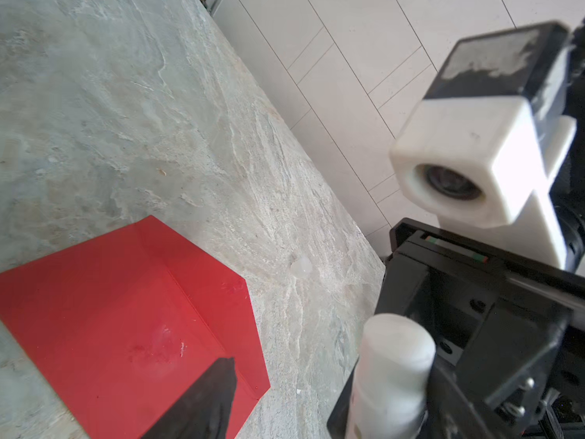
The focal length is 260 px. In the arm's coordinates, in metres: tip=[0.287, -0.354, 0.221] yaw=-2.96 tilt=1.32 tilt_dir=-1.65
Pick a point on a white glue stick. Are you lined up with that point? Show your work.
White glue stick: at (398, 346)
Spot straight below the gripper: (126, 433)
Gap right in the image ≈ 0.001 m
Gap up in the image ≈ 0.000 m
Image right, in the arm's axes = (cos(yaw), sin(yaw)) = (cos(-2.96), sin(-2.96)) = (-0.984, -0.181)
Image up, in the arm's axes = (-sin(yaw), cos(yaw)) = (0.181, -0.984)
Move = gap right × image right + gap up × image up = 0.001 × (-0.984, -0.181) + 0.000 × (0.181, -0.984) = (-0.001, 0.000) m
Goal = tip + move = (0.287, -0.354) + (-0.001, 0.000) = (0.286, -0.354) m
Length of the move = √((-0.001)² + 0.000²) = 0.001 m
Lined up (within 0.02 m)? 0.001 < 0.02, so yes
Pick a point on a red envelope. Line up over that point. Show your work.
Red envelope: at (124, 312)
Spot straight below the gripper: (126, 433)
Gap right in the image ≈ -0.038 m
Gap up in the image ≈ 0.077 m
Image right, in the arm's axes = (cos(yaw), sin(yaw)) = (cos(-2.96), sin(-2.96)) = (-0.984, -0.181)
Image up, in the arm's axes = (-sin(yaw), cos(yaw)) = (0.181, -0.984)
Move = gap right × image right + gap up × image up = -0.038 × (-0.984, -0.181) + 0.077 × (0.181, -0.984) = (0.051, -0.069) m
Goal = tip + move = (0.287, -0.354) + (0.051, -0.069) = (0.338, -0.423) m
Length of the move = √(0.051² + (-0.069)²) = 0.086 m
Lined up before moving (within 0.02 m)? 0.086 ≥ 0.02, so no
